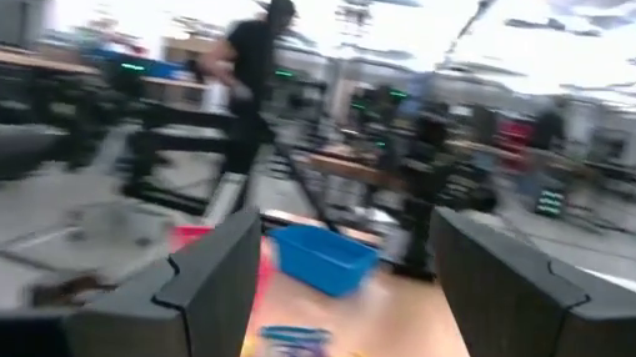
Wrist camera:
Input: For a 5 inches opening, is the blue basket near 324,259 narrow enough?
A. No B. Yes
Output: A
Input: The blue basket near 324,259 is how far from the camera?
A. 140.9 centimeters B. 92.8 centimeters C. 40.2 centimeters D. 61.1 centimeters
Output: D
